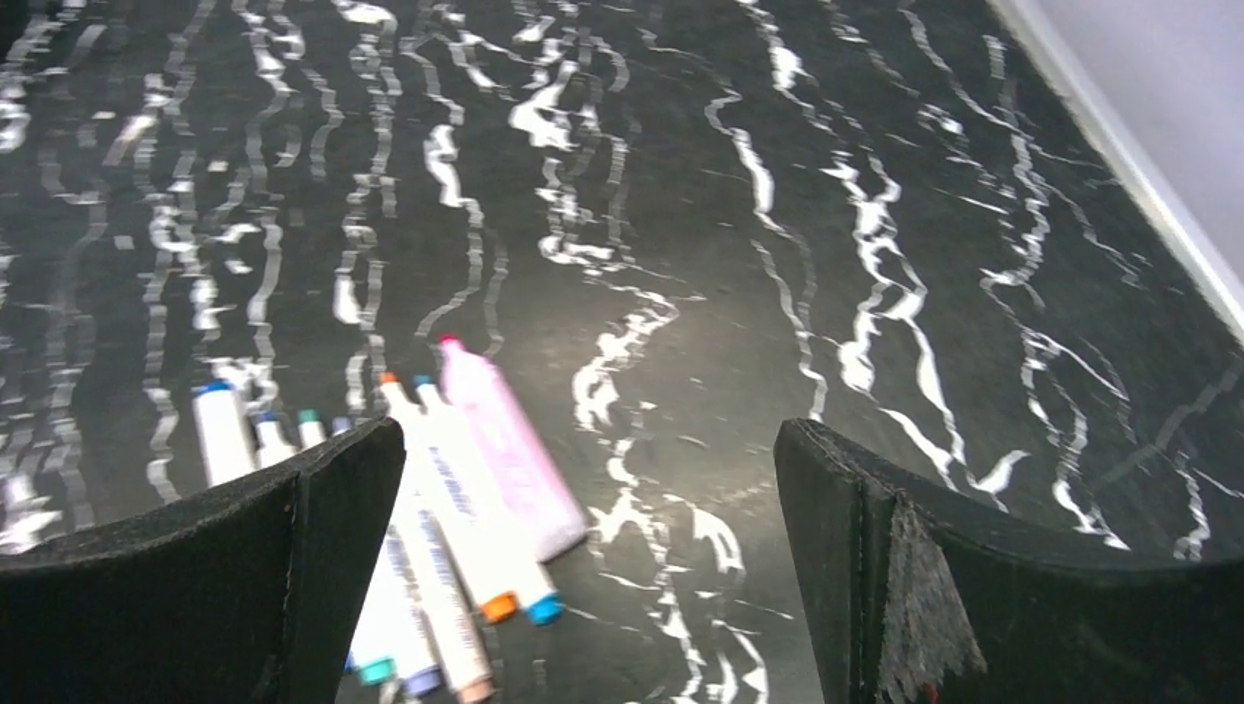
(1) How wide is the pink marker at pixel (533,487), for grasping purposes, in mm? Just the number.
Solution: 22
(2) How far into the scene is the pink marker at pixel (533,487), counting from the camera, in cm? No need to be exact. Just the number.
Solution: 24
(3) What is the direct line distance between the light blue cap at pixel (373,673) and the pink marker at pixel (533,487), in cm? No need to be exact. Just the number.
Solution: 8
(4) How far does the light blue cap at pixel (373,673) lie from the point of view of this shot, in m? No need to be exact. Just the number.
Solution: 0.22
